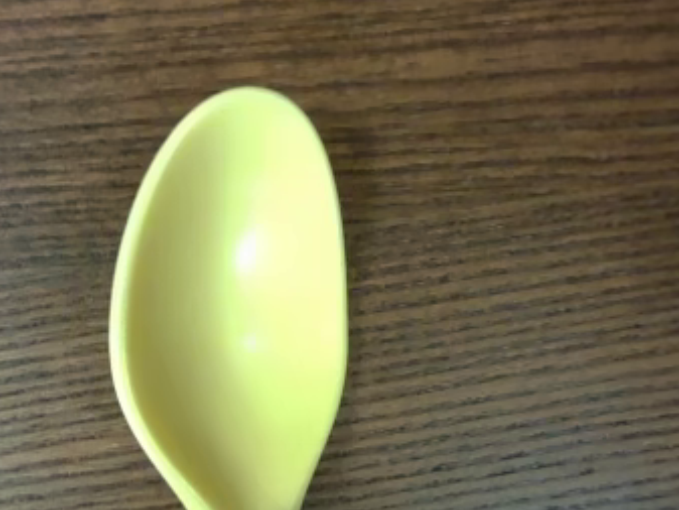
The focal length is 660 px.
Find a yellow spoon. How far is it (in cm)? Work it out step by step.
Position in the image: (226, 309)
Endpoints: (115, 389), (343, 389)
Size in the image = 343 - 115 = 228 px
Actual size ~ 3.0 cm
Depth = focal length * actual size / size in the image = 660 * 3.0 / 228 = 8.7 cm
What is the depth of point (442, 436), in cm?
9.7
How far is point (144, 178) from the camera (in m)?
0.093
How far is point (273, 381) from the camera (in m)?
0.089
